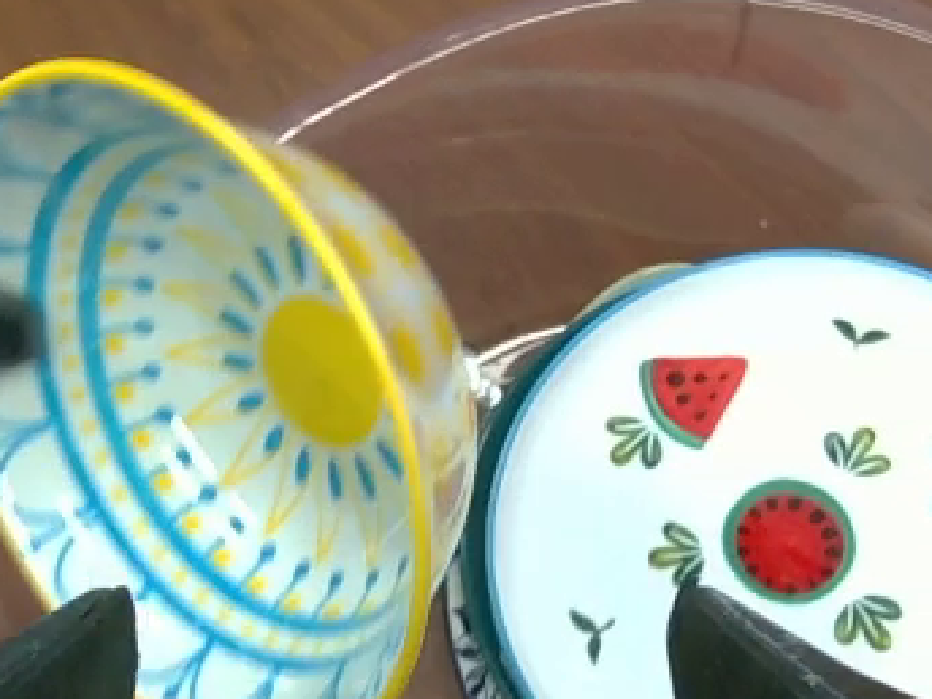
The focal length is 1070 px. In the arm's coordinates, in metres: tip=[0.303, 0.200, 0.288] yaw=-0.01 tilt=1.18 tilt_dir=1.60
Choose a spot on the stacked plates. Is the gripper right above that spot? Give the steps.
Stacked plates: pixel (822, 518)
Spot straight below the gripper: (399, 608)
Gap right in the picture ≈ 0.116 m
Gap up in the picture ≈ 0.063 m
Picture right, in the arm's axes = (cos(yaw), sin(yaw)) = (cos(-0.01), sin(-0.01)) = (1.000, -0.010)
Picture up, in the arm's axes = (-sin(yaw), cos(yaw)) = (0.010, 1.000)
Move = gap right × picture right + gap up × picture up = 0.116 × (1.000, -0.010) + 0.063 × (0.010, 1.000) = (0.117, 0.062) m
New position = tip + move = (0.303, 0.200) + (0.117, 0.062) = (0.420, 0.262) m
Distance to move = √(0.117² + 0.062²) = 0.132 m
Lined up (within 0.02 m)? 0.132 ≥ 0.02, so no
